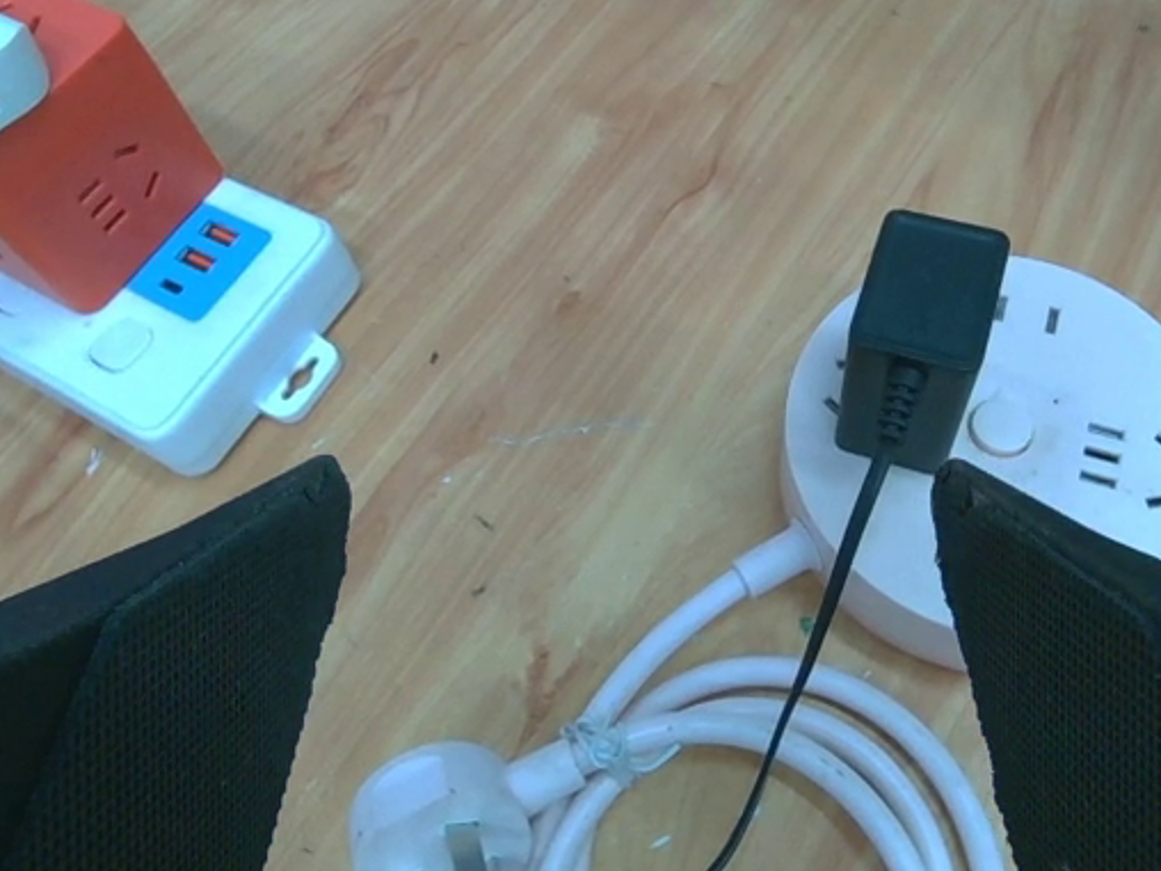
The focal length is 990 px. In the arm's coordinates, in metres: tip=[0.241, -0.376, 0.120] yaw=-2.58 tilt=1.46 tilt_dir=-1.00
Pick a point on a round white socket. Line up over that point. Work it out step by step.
Round white socket: at (1095, 428)
Where the gripper would land: (686, 666)
Offset right in the picture ≈ 0.097 m
Offset up in the picture ≈ 0.047 m
Picture right, in the arm's axes = (cos(yaw), sin(yaw)) = (cos(-2.58), sin(-2.58)) = (-0.846, -0.533)
Picture up, in the arm's axes = (-sin(yaw), cos(yaw)) = (0.533, -0.846)
Move = offset right × picture right + offset up × picture up = 0.097 × (-0.846, -0.533) + 0.047 × (0.533, -0.846) = (-0.057, -0.091) m
New position = tip + move = (0.241, -0.376) + (-0.057, -0.091) = (0.184, -0.467) m
Length of the move = √((-0.057)² + (-0.091)²) = 0.107 m
Lined up already (within 0.02 m)? 0.107 ≥ 0.02, so no
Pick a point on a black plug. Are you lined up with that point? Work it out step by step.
Black plug: at (926, 298)
Where the gripper would land: (686, 666)
Offset right in the picture ≈ 0.053 m
Offset up in the picture ≈ 0.051 m
Picture right, in the arm's axes = (cos(yaw), sin(yaw)) = (cos(-2.58), sin(-2.58)) = (-0.846, -0.533)
Picture up, in the arm's axes = (-sin(yaw), cos(yaw)) = (0.533, -0.846)
Move = offset right × picture right + offset up × picture up = 0.053 × (-0.846, -0.533) + 0.051 × (0.533, -0.846) = (-0.018, -0.071) m
New position = tip + move = (0.241, -0.376) + (-0.018, -0.071) = (0.223, -0.447) m
Length of the move = √((-0.018)² + (-0.071)²) = 0.073 m
Lined up (within 0.02 m)? 0.073 ≥ 0.02, so no
